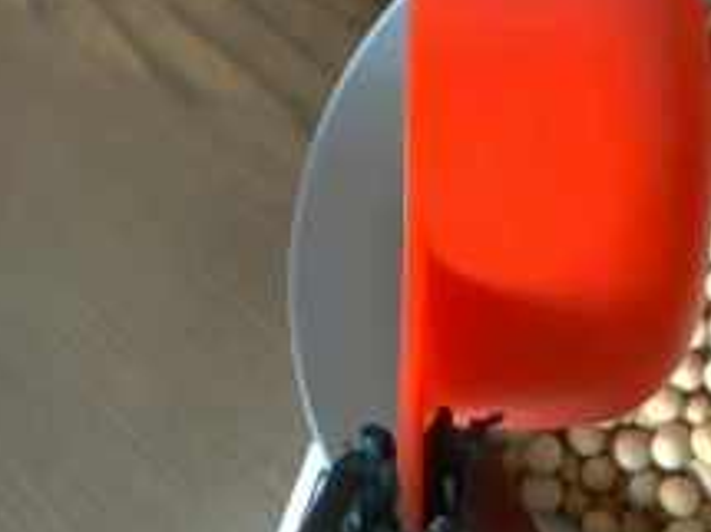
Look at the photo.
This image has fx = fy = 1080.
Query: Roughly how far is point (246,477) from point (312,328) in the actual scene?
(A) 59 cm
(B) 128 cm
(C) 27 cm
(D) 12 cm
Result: D
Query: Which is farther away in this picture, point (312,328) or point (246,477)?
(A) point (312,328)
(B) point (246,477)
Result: B
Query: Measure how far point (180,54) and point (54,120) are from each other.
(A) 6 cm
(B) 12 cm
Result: A
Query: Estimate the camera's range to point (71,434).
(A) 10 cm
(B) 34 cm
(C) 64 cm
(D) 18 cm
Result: B
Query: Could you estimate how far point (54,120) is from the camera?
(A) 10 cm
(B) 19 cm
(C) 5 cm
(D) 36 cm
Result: D
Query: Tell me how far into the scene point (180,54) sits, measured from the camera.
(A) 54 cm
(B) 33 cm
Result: B
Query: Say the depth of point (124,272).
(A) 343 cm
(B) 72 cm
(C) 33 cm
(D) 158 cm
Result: C
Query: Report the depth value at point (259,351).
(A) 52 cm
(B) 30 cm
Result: B
